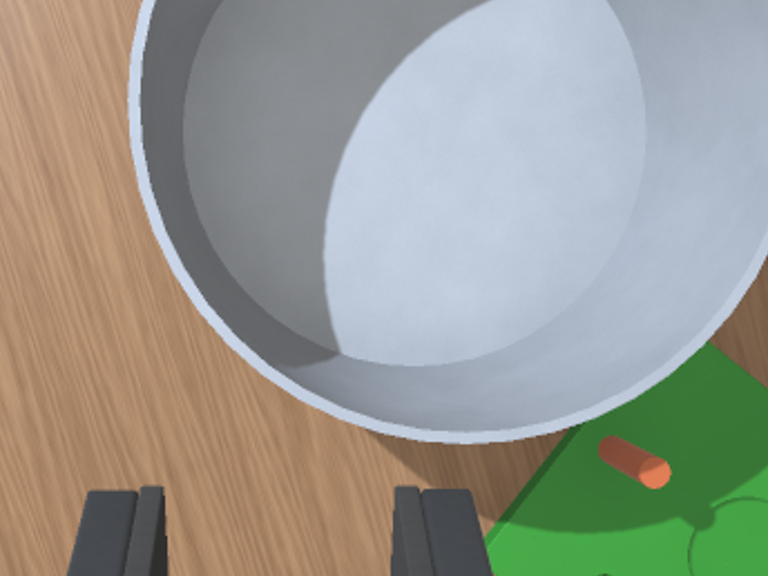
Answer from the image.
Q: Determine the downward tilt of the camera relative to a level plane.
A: Roughly 81°
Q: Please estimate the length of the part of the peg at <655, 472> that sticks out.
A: Roughly 5 centimetres
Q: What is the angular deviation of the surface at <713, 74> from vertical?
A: Roughly 6°
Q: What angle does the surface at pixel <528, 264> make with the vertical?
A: Roughly 90°
